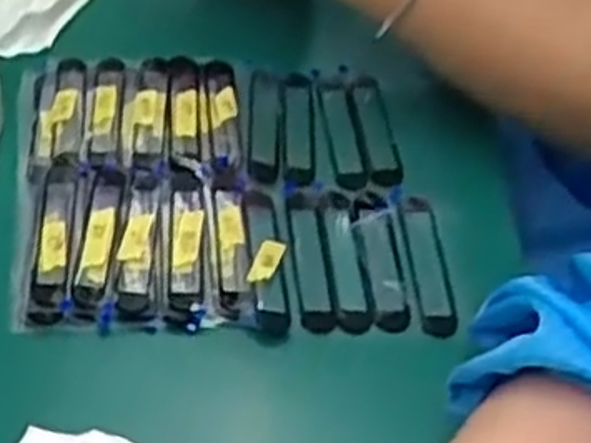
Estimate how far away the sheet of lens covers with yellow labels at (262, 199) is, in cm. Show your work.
Endpoints: (18, 196), (435, 210)
Physical size ≈ 19.8 cm
Size in pixels = √((435 − 18)² + (210 − 196)²) = 417 px
Focal length ≈ 1030 px
Distance from the camera = focal length × physical size ÷ size in pixels = 1030 × 19.8 ÷ 417 = 48.9 cm
